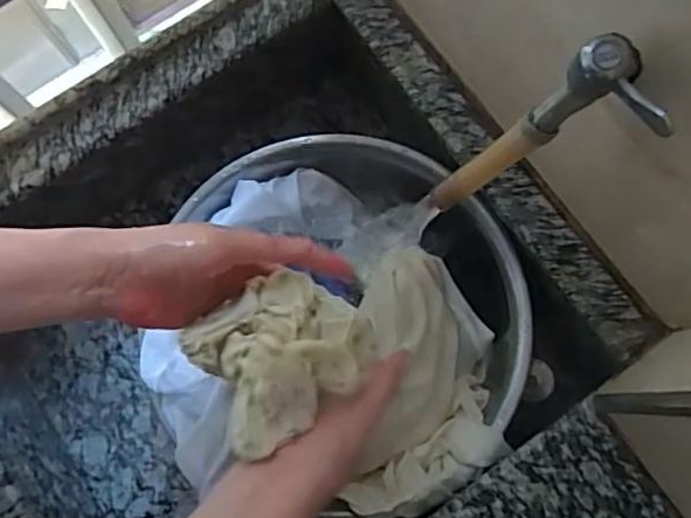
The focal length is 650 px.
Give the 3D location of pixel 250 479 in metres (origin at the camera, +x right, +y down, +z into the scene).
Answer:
(-0.057, 0.133, 0.395)

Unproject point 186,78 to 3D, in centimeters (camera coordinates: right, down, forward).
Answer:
(-14.8, -16.8, 60.7)

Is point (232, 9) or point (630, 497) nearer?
point (630, 497)

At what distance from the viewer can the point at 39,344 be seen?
727 millimetres

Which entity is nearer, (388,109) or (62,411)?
(62,411)

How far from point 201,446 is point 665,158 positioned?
416mm

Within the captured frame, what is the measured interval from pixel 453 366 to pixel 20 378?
453mm

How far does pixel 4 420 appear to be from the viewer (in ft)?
1.993

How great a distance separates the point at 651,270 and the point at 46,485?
0.560m

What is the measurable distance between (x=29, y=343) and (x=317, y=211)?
13.97 inches

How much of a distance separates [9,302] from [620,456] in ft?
1.492

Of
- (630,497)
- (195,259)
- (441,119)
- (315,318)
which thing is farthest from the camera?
(441,119)

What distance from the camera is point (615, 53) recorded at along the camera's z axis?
13.50 inches

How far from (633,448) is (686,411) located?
0.052 meters

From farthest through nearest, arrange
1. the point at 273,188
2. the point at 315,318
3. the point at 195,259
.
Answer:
the point at 273,188 → the point at 315,318 → the point at 195,259

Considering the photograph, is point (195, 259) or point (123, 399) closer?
point (195, 259)

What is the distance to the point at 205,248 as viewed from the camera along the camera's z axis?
404 mm

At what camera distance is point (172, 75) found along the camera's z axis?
60.8cm

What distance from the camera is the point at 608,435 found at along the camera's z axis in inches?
20.61

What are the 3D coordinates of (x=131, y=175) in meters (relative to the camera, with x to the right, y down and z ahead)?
(-0.230, -0.089, 0.704)

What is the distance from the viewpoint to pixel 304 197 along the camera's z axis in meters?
0.678

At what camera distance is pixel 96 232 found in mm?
398

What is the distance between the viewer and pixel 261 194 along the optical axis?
2.093 feet
